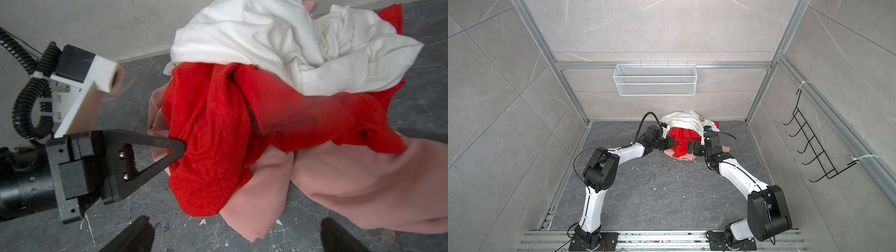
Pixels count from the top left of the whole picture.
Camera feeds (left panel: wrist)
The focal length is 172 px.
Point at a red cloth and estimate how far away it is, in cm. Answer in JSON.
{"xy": [213, 131], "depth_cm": 17.5}
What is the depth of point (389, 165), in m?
0.193
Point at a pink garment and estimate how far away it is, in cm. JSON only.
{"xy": [373, 179], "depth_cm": 19.4}
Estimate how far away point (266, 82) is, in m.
0.176
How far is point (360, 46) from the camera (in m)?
0.245
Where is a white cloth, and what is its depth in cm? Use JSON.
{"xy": [266, 33], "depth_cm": 17.2}
